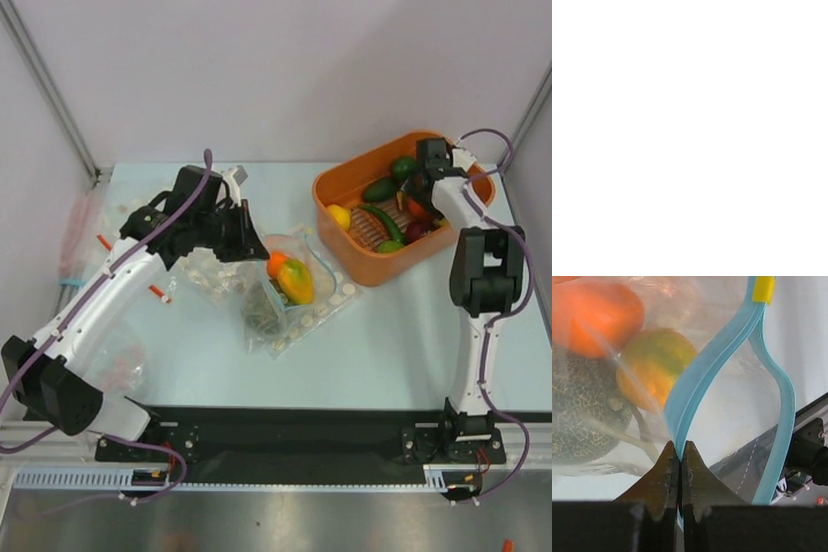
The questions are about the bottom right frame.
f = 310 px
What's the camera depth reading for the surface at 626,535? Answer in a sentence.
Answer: It's roughly 3.2 centimetres from the lens.
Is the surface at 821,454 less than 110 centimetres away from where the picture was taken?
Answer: yep
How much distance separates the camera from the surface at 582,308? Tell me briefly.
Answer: Approximately 24.9 centimetres.
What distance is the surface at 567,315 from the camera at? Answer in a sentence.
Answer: I'd estimate 25.2 centimetres.
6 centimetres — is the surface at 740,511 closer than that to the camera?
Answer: yep
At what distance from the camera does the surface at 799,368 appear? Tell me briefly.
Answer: Approximately 59.1 centimetres.
